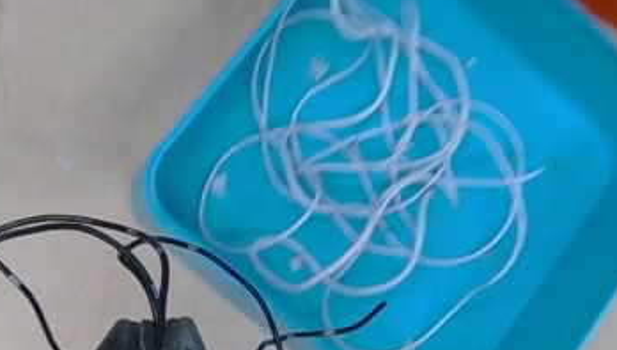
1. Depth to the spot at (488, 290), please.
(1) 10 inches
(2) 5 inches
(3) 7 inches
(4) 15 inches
(4) 15 inches
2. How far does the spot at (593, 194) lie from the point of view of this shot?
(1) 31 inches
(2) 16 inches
(2) 16 inches
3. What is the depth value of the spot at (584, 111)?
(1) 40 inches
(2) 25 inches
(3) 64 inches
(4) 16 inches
(4) 16 inches
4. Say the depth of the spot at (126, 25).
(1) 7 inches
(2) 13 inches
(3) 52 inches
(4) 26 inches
(2) 13 inches
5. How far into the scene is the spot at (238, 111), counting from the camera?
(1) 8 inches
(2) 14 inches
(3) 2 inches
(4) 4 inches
(2) 14 inches
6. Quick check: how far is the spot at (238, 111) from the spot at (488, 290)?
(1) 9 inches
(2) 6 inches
(2) 6 inches
